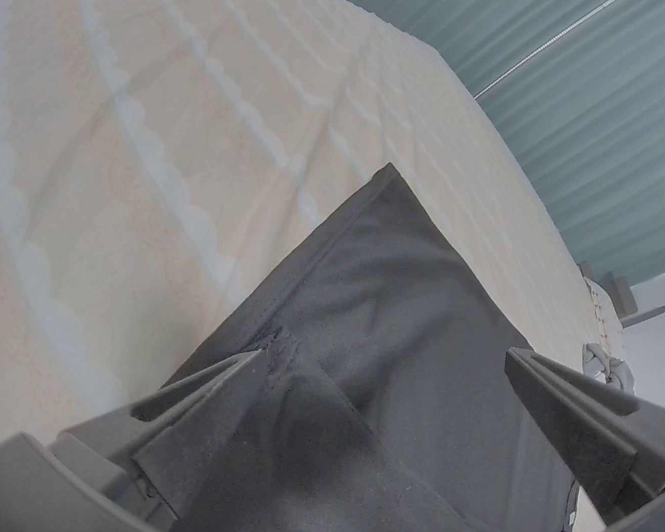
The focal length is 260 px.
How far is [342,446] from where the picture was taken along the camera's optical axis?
12.2 centimetres

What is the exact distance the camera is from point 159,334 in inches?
4.08

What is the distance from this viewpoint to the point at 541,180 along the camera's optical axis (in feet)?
3.744

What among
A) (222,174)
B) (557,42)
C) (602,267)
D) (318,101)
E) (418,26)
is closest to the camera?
(222,174)

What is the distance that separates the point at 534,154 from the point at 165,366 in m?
1.657

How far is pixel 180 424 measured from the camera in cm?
5.8

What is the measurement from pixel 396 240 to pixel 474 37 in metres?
1.496

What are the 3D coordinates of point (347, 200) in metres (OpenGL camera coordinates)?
(0.010, 0.047, -0.186)

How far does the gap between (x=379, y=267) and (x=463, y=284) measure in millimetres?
111

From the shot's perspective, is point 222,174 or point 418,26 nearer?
point 222,174

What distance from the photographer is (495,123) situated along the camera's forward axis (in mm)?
1114

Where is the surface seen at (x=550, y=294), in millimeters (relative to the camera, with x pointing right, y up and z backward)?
(486, -82, -469)

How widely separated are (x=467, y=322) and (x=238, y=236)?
20.2 cm

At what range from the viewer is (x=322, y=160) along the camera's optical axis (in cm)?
19.3

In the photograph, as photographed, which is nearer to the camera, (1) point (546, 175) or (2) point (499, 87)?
(2) point (499, 87)

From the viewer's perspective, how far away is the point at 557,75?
777 mm

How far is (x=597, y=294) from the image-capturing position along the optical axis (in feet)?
3.239

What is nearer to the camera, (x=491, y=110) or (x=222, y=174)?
(x=222, y=174)

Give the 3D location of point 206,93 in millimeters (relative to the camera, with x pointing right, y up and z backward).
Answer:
(-92, 113, -151)

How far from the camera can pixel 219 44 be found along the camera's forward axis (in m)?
0.171

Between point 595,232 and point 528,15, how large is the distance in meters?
1.340

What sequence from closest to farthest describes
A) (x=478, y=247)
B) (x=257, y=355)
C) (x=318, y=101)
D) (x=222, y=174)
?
(x=257, y=355) → (x=222, y=174) → (x=318, y=101) → (x=478, y=247)

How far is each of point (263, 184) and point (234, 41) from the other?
158 millimetres
